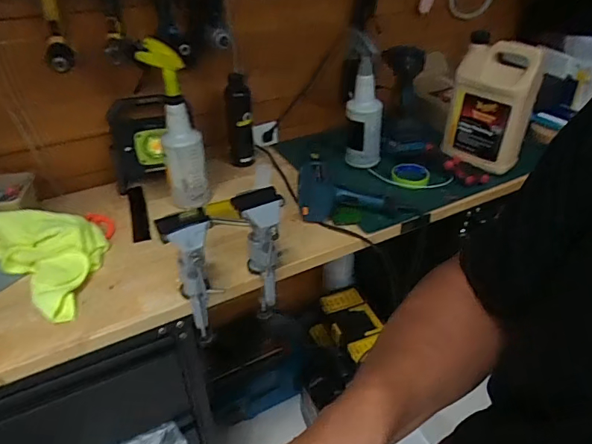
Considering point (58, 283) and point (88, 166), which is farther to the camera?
point (88, 166)

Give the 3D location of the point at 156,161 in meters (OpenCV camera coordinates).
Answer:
(-0.307, -0.134, 0.999)

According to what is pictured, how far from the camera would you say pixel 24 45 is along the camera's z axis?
868 mm

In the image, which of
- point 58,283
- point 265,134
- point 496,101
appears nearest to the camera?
point 58,283

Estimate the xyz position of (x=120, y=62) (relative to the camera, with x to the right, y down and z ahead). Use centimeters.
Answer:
(-33.2, -30.3, 85.2)

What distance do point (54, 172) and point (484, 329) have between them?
976 mm

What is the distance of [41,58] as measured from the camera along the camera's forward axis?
35.17 inches

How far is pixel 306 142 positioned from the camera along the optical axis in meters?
1.14

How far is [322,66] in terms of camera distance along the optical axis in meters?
1.13

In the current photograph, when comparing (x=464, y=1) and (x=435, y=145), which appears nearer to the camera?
(x=435, y=145)

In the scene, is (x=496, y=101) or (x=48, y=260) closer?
(x=48, y=260)

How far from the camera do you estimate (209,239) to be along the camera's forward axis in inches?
34.52

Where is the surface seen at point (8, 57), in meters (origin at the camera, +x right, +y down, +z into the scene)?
(-0.558, -0.319, 0.879)

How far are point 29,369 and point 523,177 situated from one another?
41.04 inches

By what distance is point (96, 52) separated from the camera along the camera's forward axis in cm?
84.3

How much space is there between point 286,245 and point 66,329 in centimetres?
38.9

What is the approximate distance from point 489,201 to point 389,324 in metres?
0.73

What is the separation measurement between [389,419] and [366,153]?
82.3 centimetres

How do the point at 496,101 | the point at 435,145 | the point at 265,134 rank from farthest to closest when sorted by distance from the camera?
the point at 265,134
the point at 435,145
the point at 496,101

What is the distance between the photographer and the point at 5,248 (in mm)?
831

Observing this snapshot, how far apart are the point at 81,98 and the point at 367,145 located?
637 mm

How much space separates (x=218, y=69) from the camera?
3.637ft

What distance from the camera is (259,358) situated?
1.34m
